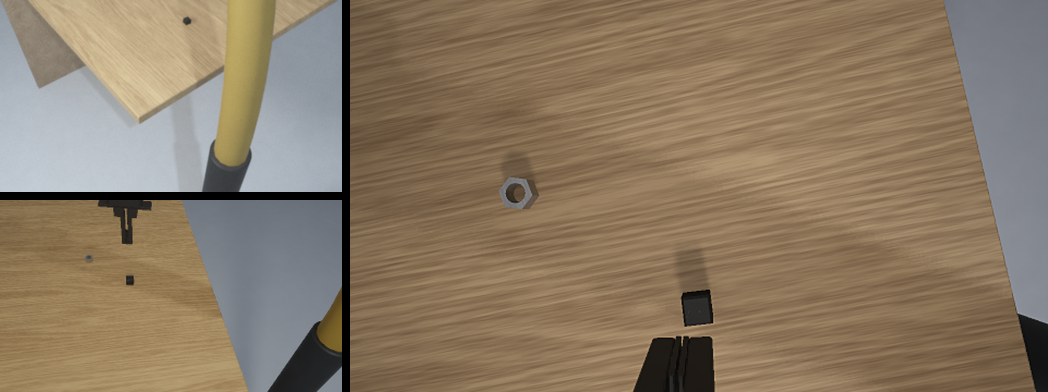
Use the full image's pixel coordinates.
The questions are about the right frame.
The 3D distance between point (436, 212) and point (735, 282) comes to 20.4 cm.
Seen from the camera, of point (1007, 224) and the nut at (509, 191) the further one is point (1007, 224).
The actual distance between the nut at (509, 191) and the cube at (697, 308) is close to 14.2 cm.
